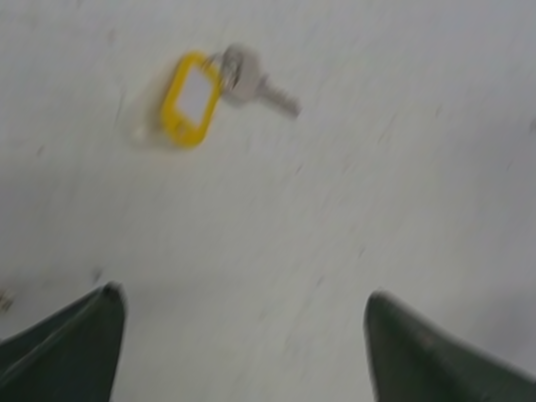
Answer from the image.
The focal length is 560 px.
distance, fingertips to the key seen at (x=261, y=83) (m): 0.145
